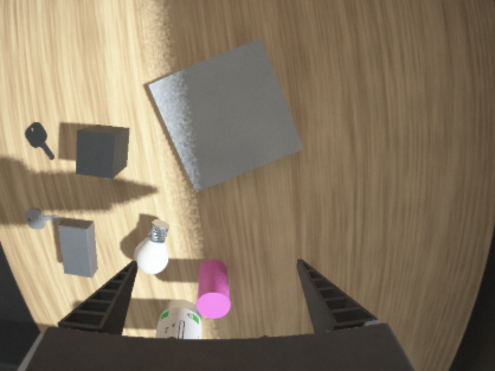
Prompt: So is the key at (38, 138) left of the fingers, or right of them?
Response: left

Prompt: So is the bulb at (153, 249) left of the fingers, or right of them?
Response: left

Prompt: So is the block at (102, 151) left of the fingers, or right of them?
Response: left

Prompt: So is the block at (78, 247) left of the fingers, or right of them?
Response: left

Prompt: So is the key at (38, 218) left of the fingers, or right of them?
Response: left

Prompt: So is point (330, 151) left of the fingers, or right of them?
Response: right

